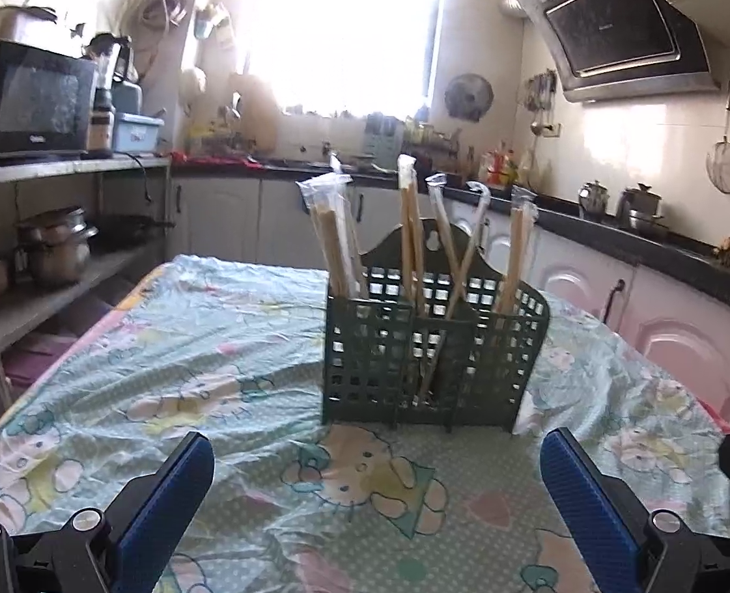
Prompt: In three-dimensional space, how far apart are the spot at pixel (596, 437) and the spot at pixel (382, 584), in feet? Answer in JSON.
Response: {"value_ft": 0.8}

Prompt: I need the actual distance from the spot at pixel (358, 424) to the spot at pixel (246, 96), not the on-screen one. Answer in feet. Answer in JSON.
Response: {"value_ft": 7.2}

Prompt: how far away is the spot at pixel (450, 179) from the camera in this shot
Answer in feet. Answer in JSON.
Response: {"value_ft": 6.5}

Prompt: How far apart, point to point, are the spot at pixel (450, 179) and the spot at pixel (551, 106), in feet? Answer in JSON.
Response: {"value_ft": 2.3}

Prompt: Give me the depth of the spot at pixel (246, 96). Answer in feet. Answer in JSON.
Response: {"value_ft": 6.6}

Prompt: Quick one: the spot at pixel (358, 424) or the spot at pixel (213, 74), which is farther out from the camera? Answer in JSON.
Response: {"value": "spot at pixel (213, 74)"}

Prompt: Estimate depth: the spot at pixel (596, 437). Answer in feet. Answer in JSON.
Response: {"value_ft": 1.0}

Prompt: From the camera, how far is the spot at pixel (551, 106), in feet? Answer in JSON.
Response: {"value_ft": 5.9}

